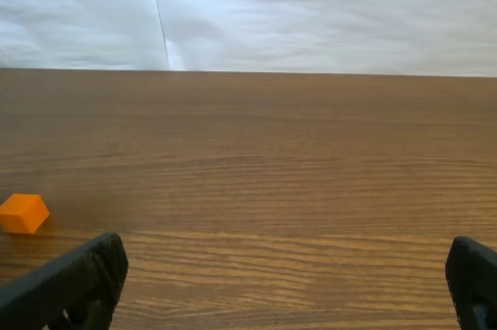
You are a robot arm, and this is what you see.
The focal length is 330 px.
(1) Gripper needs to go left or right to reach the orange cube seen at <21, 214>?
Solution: Left.
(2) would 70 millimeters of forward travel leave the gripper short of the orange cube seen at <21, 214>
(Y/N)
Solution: Y.
